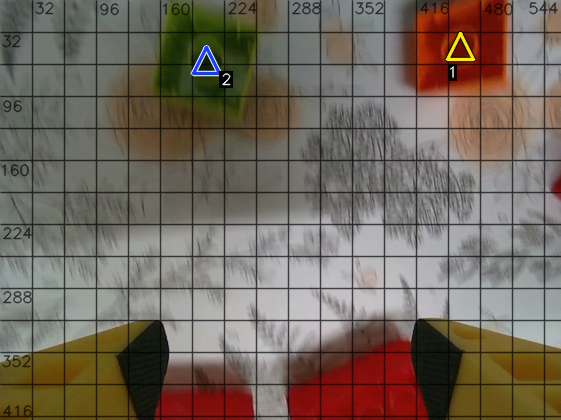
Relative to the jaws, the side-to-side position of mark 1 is 0.067 meters right.
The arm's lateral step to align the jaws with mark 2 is 0.029 meters left.
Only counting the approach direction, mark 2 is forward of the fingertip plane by 0.060 meters.
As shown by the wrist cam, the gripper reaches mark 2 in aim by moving up.
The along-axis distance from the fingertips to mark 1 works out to 0.077 meters.
